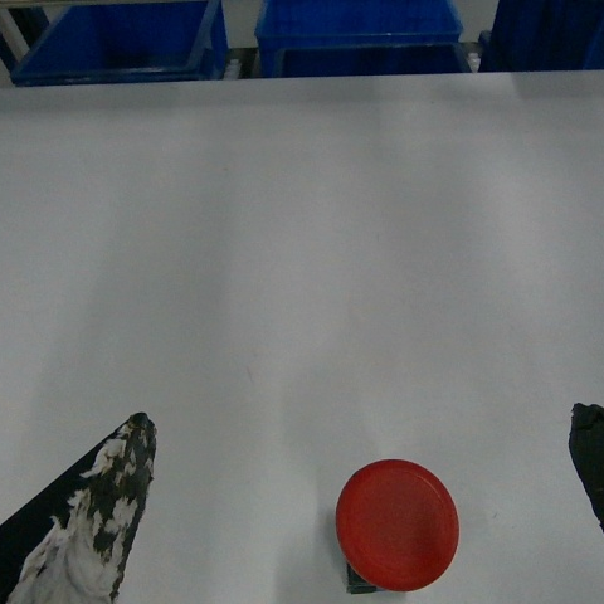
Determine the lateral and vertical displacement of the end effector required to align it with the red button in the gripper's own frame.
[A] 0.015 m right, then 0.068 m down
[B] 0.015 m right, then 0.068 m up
A
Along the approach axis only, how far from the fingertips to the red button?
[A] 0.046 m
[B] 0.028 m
B
